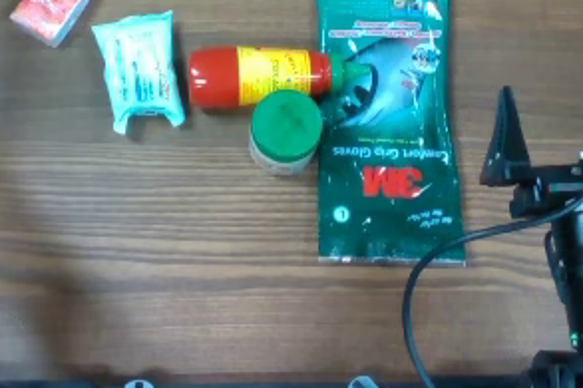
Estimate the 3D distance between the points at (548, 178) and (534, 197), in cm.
1.8
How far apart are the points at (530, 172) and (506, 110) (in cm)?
5.7
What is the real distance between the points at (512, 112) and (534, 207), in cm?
7.6
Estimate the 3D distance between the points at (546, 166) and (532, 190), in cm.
2.1
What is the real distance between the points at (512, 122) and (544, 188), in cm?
5.9
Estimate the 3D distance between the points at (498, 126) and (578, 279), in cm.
13.5
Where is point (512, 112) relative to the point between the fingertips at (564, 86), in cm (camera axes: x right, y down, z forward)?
-5.0, 2.0, -2.6
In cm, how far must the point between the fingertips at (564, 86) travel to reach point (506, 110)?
6.2
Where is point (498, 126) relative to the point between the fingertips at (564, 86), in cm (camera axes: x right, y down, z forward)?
-5.4, 3.2, -0.3
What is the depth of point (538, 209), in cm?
71.3
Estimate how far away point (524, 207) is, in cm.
70.4
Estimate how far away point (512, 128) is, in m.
0.70
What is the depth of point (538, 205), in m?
0.70
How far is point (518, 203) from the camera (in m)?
0.71
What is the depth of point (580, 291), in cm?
66.5
